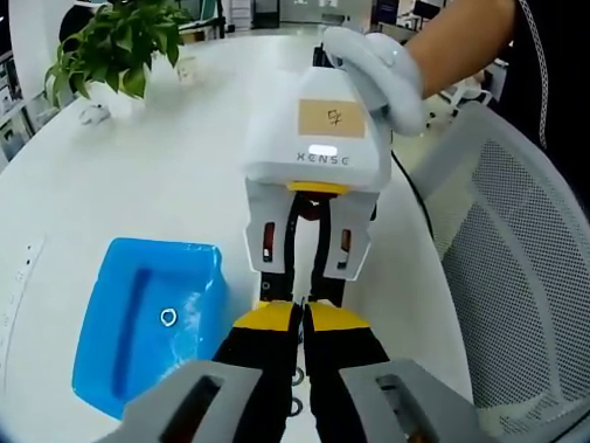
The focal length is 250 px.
To slide the tan sticker located at x=321, y=117 away from the potted green plant located at x=132, y=32, which way do I push it, left or right, from the camera's view?
1) right
2) left
1) right
If the potted green plant located at x=132, y=32 were put where the tan sticker located at x=321, y=117 is and the tan sticker located at x=321, y=117 where the potted green plant located at x=132, y=32 is, would the tan sticker located at x=321, y=117 be moving toward the camera?
1) no
2) yes
1) no
Is it accurate to tell a viewer of this photo that the tan sticker located at x=321, y=117 sits on the right side of the potted green plant located at x=132, y=32?
1) yes
2) no
1) yes
Should the photographer's focus distance for the potted green plant located at x=132, y=32 be set farther or nearer compared with that for the tan sticker located at x=321, y=117?
1) nearer
2) farther
2) farther
To slip past the blue container located at x=155, y=316 without contact, should the gripper travel along the left or right part of the frame?
1) right
2) left
1) right
